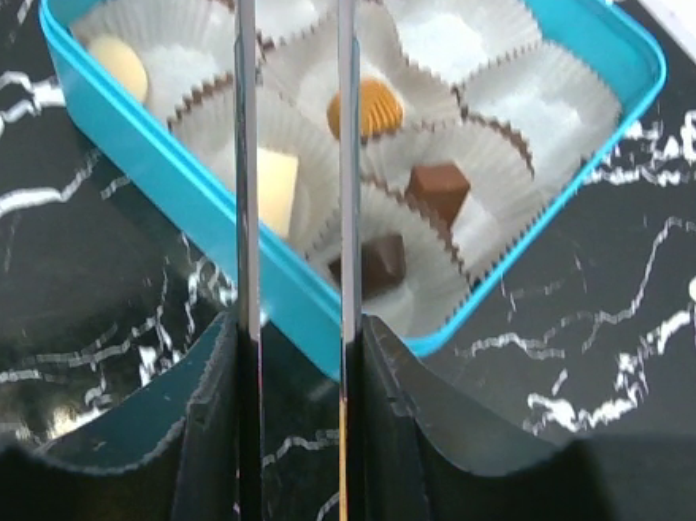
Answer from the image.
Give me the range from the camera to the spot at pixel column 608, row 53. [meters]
0.28 meters
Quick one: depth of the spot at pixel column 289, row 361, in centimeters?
24 centimeters
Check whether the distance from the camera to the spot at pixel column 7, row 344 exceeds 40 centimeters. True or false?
false
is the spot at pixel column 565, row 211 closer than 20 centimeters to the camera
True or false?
false
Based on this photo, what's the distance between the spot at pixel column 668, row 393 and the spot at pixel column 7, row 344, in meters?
0.27 meters
